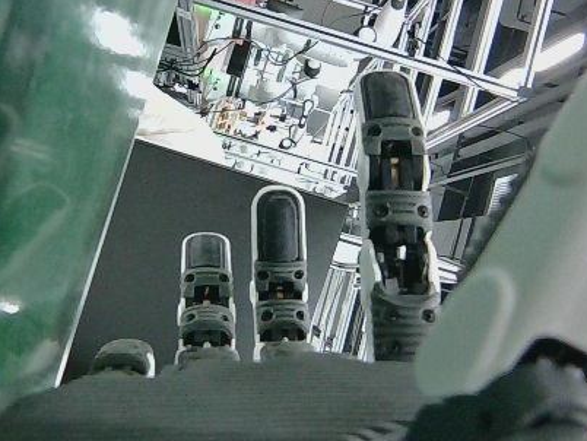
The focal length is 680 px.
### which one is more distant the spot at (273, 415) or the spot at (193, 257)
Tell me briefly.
the spot at (193, 257)

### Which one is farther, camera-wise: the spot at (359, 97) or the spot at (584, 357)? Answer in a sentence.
The spot at (359, 97) is the more distant one.

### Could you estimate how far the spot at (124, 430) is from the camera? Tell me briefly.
0.080 meters.

